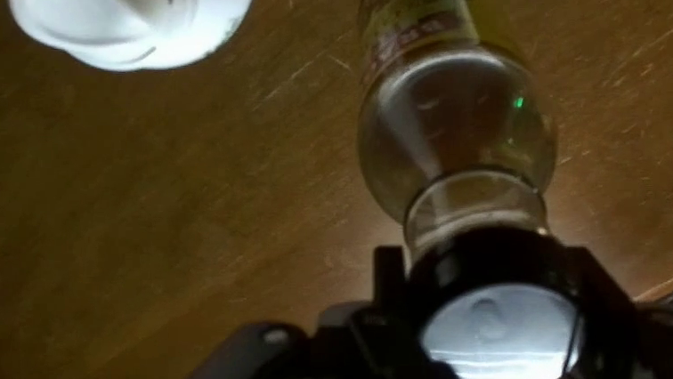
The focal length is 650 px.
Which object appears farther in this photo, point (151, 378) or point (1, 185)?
point (151, 378)

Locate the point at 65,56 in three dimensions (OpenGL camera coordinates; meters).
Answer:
(-0.141, 0.069, -0.350)

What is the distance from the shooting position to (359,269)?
1.357ft

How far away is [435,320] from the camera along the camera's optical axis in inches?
5.50

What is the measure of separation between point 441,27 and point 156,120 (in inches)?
8.19

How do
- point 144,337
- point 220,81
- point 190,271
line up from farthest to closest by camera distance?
point 144,337
point 190,271
point 220,81

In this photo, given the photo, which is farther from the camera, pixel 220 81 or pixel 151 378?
pixel 151 378

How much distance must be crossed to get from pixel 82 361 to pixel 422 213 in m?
0.371

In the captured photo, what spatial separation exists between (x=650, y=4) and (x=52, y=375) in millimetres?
449

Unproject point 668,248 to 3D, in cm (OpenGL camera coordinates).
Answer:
(20.6, -3.7, -39.8)

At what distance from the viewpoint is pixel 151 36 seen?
14.4 centimetres

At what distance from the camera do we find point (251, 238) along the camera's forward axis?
0.405m

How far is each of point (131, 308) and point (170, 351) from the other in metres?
0.044

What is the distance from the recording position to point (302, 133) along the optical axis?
368mm

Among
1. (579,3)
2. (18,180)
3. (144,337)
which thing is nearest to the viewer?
(579,3)

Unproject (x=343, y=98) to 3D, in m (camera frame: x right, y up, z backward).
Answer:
(0.004, 0.049, -0.357)

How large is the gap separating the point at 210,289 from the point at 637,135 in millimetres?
275

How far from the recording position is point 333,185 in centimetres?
38.4

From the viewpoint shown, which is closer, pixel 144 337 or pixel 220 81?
pixel 220 81

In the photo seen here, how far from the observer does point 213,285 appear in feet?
1.390

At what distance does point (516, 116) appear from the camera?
19.0 cm

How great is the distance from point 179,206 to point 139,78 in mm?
81

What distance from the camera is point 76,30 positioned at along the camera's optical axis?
13.7cm
